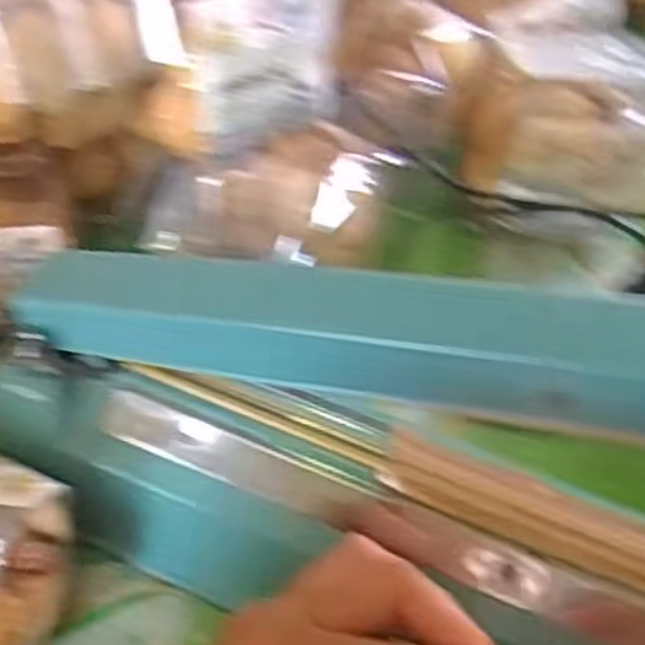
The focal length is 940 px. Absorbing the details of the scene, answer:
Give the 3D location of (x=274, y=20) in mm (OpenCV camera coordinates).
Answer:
(-21, -127, 394)

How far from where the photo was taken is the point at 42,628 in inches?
13.48

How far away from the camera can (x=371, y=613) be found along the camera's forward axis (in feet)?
0.949

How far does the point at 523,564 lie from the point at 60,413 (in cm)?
18.4

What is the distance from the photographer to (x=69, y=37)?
35.3 centimetres

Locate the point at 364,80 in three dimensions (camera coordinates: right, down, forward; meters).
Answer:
(0.020, -0.124, 0.485)

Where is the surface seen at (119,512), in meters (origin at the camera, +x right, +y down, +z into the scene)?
(-0.082, 0.077, 0.377)

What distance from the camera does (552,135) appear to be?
0.474m

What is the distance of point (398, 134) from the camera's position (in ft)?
1.600

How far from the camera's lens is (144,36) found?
1.233 ft

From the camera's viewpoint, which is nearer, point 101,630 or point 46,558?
point 46,558

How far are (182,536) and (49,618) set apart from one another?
0.062 m

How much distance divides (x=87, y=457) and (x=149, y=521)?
0.124 feet

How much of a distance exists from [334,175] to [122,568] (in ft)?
0.663

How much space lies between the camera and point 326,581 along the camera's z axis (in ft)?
0.960

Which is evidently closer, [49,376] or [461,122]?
[49,376]

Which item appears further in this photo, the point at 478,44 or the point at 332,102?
the point at 478,44

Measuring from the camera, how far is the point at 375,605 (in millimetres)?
291

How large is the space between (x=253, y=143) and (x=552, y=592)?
219 mm

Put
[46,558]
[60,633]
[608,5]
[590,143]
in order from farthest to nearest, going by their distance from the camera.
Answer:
[608,5]
[590,143]
[60,633]
[46,558]

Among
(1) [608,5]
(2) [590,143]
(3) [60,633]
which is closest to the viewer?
(3) [60,633]

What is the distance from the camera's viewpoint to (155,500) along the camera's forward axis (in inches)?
14.74

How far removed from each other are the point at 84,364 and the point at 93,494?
58 mm
